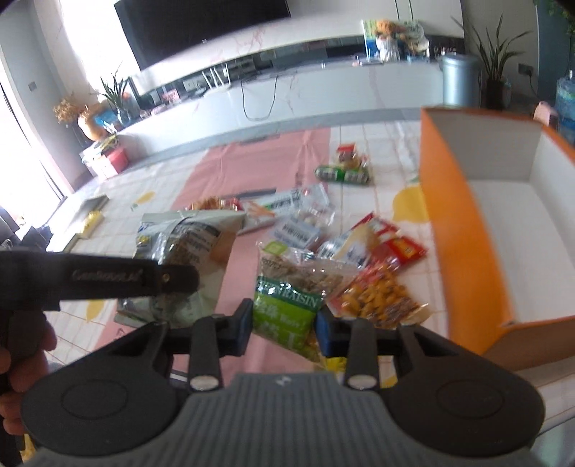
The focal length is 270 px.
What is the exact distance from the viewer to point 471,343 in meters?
0.150

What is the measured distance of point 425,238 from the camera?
0.951 ft

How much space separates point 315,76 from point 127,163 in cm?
167.5

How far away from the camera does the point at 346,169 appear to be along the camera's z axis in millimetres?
385

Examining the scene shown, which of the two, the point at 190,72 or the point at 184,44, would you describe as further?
the point at 190,72

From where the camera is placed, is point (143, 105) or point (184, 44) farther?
point (143, 105)

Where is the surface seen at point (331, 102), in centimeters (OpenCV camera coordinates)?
(29.7, -87.4, 152.2)

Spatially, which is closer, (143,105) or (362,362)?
(362,362)

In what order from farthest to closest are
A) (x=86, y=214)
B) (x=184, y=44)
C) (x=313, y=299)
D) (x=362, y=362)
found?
(x=184, y=44)
(x=86, y=214)
(x=313, y=299)
(x=362, y=362)

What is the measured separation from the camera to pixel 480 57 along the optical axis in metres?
1.137

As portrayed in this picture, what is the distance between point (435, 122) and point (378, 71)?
139.2 centimetres

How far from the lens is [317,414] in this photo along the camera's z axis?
0.046 metres

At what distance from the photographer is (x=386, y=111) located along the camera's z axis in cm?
146.3

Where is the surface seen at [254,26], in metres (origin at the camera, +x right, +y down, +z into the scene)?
(-0.192, -1.389, 1.319)

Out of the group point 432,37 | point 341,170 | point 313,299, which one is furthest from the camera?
point 432,37

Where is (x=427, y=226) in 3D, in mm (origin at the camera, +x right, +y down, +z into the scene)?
(177, -19, 301)

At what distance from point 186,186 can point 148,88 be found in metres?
1.934

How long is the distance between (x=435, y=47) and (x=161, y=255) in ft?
6.574

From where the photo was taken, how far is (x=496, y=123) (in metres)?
0.255

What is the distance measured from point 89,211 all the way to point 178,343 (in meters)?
0.689

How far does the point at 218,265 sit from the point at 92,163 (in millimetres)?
2414

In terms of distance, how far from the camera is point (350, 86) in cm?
141.8

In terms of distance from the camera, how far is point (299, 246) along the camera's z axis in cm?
30.8
